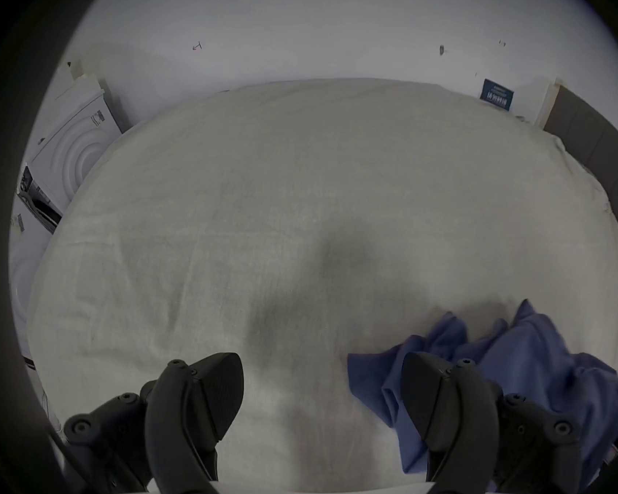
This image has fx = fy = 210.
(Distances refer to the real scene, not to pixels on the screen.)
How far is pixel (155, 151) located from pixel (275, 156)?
Just about 364 mm.
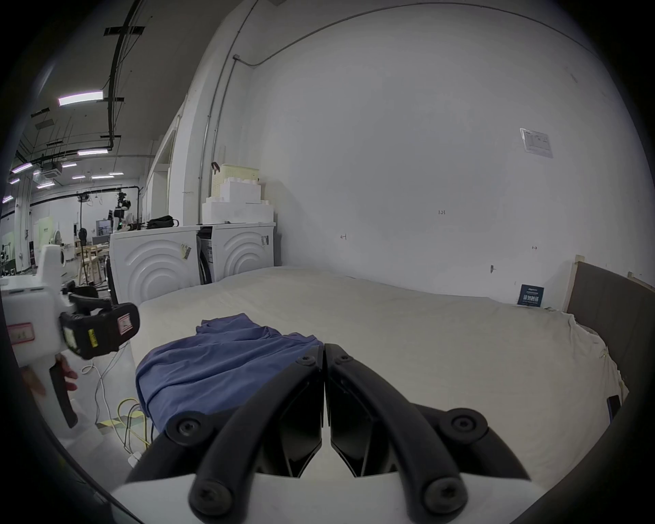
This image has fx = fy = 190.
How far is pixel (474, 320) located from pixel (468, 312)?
Just about 86 mm.
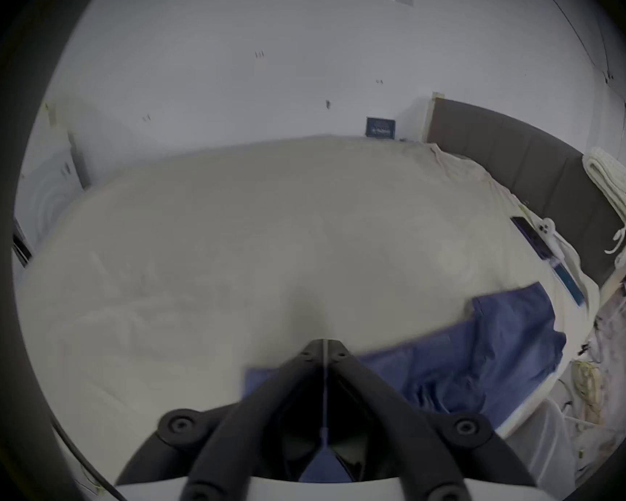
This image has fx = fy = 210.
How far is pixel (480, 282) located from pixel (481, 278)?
Just about 11 mm.
